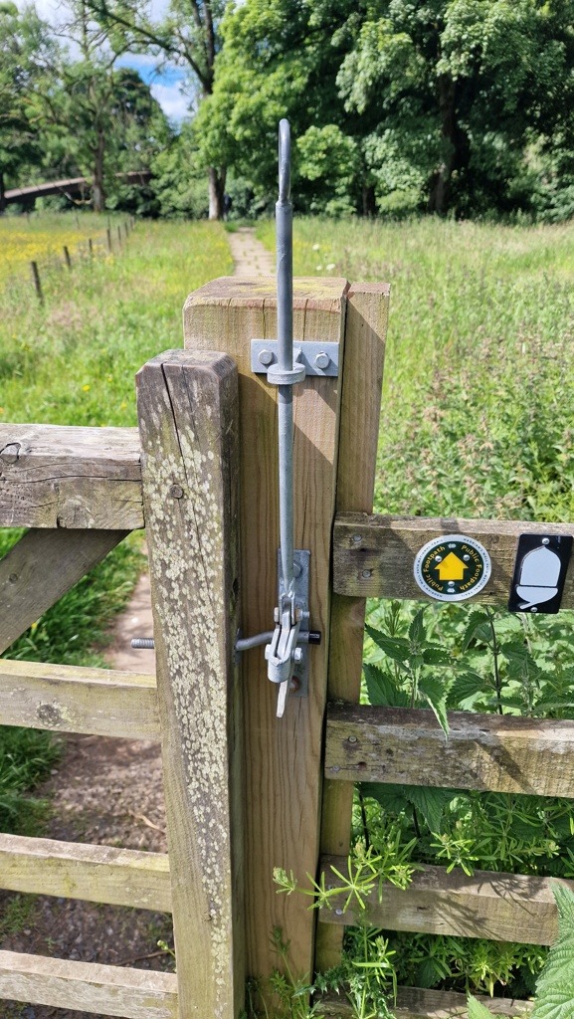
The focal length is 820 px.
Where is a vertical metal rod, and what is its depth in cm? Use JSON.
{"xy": [284, 355], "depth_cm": 69.3}
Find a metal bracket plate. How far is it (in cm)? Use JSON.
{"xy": [303, 607], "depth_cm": 88.2}
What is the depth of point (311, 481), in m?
0.832
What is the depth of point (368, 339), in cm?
79.3
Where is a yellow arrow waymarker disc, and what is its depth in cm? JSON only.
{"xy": [452, 567], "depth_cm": 84.3}
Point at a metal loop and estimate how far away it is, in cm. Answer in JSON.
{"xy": [285, 160], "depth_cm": 61.5}
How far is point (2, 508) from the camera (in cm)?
81.1
